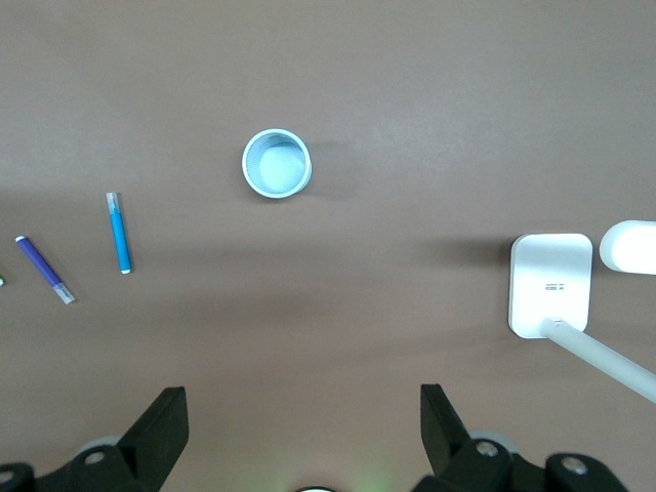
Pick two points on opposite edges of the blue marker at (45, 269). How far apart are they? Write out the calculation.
Physical span ≈ 13.1 cm
Opposite edges: (19, 236), (71, 301)
Span in pixels = √((71 − 19)² + (301 − 236)²) = 83 px
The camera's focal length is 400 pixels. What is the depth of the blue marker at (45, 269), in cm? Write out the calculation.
Depth = focal length × physical span ÷ span in pixels = 400 × 13.1 ÷ 83 = 63.1 cm
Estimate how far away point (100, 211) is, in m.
0.638
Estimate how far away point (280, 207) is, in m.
0.628
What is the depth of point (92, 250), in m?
0.650
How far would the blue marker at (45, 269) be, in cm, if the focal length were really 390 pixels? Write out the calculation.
Depth = focal length × physical span ÷ span in pixels = 390 × 13.1 ÷ 83 = 61.6 cm
